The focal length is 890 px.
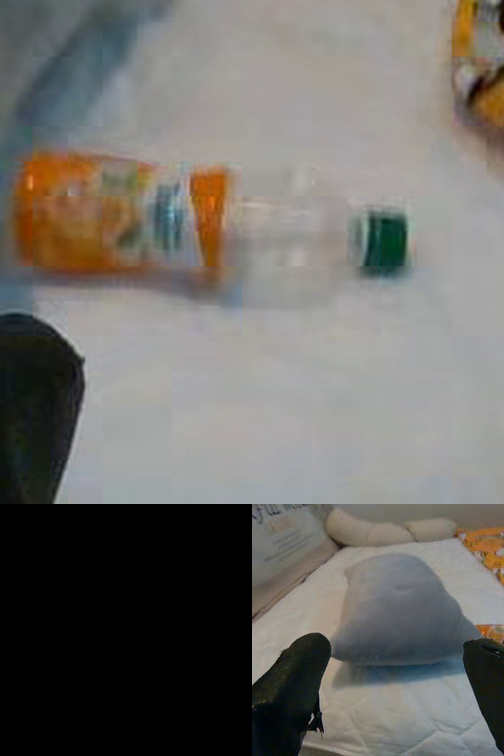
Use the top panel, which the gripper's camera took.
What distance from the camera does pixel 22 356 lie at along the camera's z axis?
0.304ft

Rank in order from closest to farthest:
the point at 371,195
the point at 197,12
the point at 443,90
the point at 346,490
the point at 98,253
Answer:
the point at 346,490 < the point at 98,253 < the point at 371,195 < the point at 443,90 < the point at 197,12

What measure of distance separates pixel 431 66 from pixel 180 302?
285mm

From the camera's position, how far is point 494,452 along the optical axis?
1.134 ft

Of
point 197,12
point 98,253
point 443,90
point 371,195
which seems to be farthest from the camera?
point 197,12

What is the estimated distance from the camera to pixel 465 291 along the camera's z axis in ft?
1.358

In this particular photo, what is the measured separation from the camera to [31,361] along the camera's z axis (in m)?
0.094

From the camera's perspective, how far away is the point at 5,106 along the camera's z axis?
1.484 ft

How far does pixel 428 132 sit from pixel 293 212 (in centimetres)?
16.1

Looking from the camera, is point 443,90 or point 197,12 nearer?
point 443,90

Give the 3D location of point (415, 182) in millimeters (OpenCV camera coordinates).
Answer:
(91, -38, 488)

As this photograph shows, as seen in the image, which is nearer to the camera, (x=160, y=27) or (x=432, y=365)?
(x=432, y=365)

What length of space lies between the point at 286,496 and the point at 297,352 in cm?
7.0

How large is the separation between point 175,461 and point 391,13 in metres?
0.437

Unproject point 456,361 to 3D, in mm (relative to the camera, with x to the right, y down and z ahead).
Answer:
(89, 48, 380)

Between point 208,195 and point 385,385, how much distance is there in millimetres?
115

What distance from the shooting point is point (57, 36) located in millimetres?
529

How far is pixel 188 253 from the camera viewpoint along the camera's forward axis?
1.318ft

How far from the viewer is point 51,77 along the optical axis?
0.598 m

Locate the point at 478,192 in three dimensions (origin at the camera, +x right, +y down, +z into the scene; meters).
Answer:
(0.123, -0.031, 0.477)

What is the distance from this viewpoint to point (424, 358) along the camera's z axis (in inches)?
15.05

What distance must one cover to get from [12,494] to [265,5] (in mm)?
648

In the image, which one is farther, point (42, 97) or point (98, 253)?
point (42, 97)
